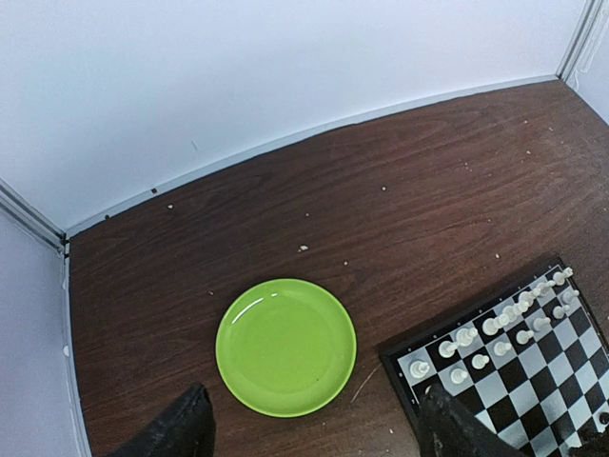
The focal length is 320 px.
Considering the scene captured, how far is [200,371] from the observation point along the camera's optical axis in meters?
0.331

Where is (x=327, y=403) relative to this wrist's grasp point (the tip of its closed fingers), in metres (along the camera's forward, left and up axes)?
(0.215, -0.015, -0.121)

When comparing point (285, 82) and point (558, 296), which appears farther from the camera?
point (285, 82)

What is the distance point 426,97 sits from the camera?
52.5 centimetres

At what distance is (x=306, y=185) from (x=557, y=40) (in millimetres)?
672

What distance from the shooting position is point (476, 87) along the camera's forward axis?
21.13 inches

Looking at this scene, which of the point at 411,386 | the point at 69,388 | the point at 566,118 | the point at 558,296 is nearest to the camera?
the point at 411,386

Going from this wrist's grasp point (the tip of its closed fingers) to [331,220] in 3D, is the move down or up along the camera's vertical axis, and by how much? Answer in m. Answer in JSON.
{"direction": "up", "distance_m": 0.075}

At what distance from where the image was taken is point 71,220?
46.0cm

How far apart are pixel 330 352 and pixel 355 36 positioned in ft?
1.350

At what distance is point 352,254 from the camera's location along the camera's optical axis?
387mm

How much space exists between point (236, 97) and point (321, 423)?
1.385 feet

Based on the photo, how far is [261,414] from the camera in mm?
306

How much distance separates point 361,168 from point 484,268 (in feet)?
0.719

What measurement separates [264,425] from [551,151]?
2.005ft

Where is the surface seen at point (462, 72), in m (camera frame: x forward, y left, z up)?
(0.500, -0.280, 0.308)

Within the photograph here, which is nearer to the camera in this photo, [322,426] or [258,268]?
[322,426]

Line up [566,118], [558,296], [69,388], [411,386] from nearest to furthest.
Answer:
1. [411,386]
2. [558,296]
3. [69,388]
4. [566,118]

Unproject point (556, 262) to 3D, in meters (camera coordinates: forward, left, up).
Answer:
(0.340, -0.322, -0.032)

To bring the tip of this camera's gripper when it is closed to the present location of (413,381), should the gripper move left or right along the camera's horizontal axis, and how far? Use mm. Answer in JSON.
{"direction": "right", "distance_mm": 102}

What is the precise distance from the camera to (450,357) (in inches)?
11.93

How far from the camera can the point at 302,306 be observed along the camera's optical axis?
1.155ft

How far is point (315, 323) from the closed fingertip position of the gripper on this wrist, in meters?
0.252

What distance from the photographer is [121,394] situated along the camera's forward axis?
0.319 metres

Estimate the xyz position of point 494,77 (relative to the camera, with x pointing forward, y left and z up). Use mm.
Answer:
(532, -374, 330)

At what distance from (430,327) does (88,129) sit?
50.9 centimetres
